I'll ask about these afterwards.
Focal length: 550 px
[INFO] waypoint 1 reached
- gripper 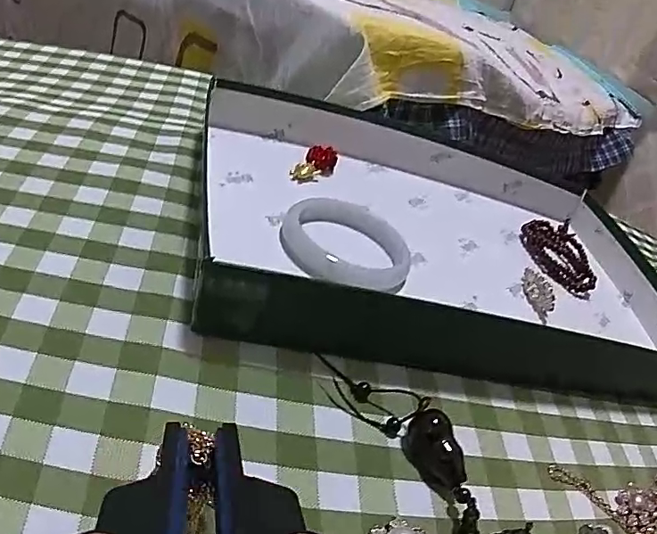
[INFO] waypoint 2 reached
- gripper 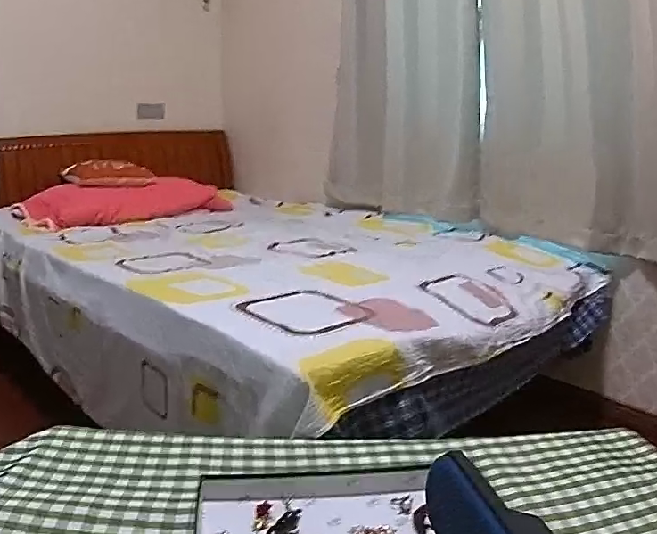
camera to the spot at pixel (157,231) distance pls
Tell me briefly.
Looks like 197.6 centimeters.
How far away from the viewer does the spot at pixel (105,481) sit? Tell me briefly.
I'd estimate 60.8 centimeters.
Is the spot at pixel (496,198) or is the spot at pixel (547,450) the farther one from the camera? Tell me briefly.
The spot at pixel (496,198).
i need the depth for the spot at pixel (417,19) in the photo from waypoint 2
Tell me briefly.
The camera is 212.6 centimeters from the spot at pixel (417,19) in the photo from waypoint 2.
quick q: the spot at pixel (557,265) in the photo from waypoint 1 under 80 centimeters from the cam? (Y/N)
Y
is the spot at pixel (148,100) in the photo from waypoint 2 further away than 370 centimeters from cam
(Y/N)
N
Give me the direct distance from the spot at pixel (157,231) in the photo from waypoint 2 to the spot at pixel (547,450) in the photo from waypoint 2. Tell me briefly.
Somewhere around 161.4 centimeters.
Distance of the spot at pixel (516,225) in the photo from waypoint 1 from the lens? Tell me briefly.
That's 41.3 centimeters.
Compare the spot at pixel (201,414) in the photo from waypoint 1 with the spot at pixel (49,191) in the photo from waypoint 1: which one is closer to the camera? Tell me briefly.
That would be the spot at pixel (201,414) in the photo from waypoint 1.
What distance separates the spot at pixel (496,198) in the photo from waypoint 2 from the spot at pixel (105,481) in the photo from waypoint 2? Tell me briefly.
Approximately 179.7 centimeters.
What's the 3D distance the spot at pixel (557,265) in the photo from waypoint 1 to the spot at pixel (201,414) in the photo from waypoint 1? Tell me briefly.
I get 28.1 centimeters.
